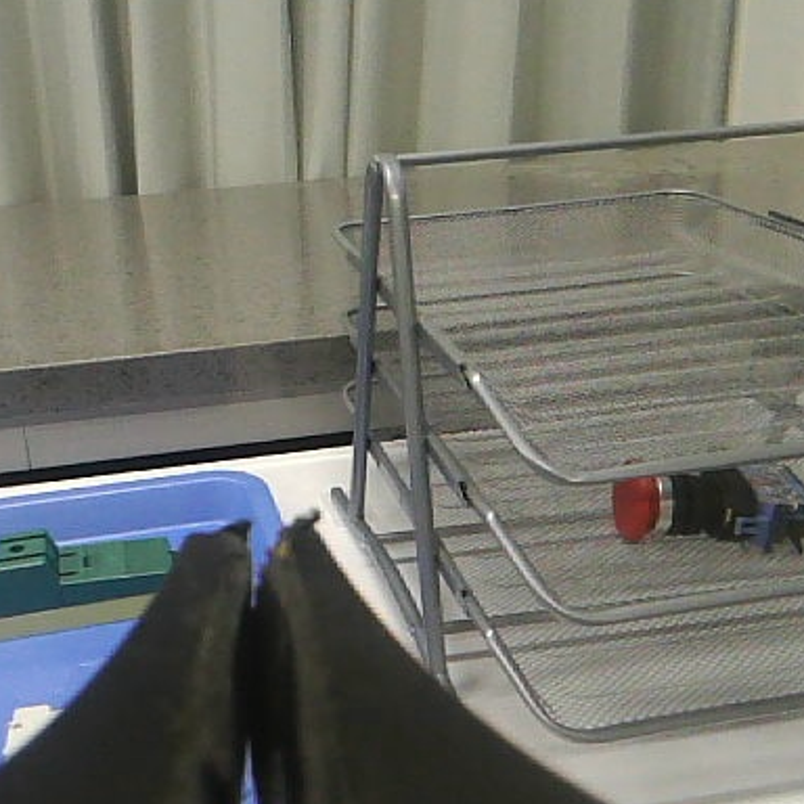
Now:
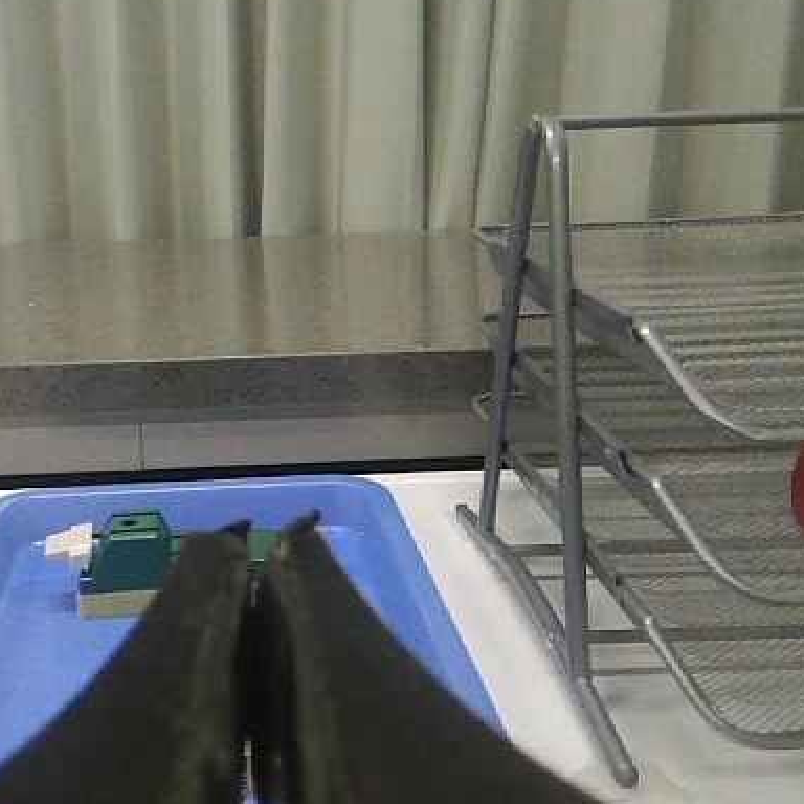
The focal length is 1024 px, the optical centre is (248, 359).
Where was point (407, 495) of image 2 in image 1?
[285, 483]
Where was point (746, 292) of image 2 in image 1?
[582, 285]
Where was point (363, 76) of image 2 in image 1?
[229, 29]
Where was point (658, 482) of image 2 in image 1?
[492, 513]
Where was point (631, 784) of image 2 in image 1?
hidden
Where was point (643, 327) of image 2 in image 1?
[475, 375]
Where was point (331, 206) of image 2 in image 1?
[206, 160]
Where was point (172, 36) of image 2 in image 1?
out of view
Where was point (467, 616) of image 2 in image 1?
hidden
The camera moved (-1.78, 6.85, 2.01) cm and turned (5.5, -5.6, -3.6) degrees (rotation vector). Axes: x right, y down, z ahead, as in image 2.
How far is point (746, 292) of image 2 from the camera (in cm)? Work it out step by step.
Same point in image 1: (582, 285)
Lens distortion: small
Without the rotation = (582, 285) rotated by (-5.5, 5.6, 3.6) degrees = (697, 408)
Shift in y = 408 − 292 = 116 px
Pixels from centre = 408 − 359 = 49 px
Depth = (focal length × move down − pixels from centre × move ahead) ÷ shift = (1024 × 6.85 − 49 × 2.01) ÷ 116 = (7014.4 − 98.49) ÷ 116 = 6915.91 ÷ 116 = 59.6 cm
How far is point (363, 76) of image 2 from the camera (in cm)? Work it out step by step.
Same point in image 1: (229, 29)
Lens distortion: small
Without the rotation = (229, 29) rotated by (-5.5, 5.6, 3.6) degrees = (346, 136)
Shift in y = 136 − 76 = 60 px
Pixels from centre = 136 − 359 = -223 px
Depth = (focal length × move down − pixels from centre × move ahead) ÷ shift = (1024 × 6.85 − (-223) × 2.01) ÷ 60 = (7014.4 − (-448.23)) ÷ 60 = 7462.63 ÷ 60 = 124.4 cm
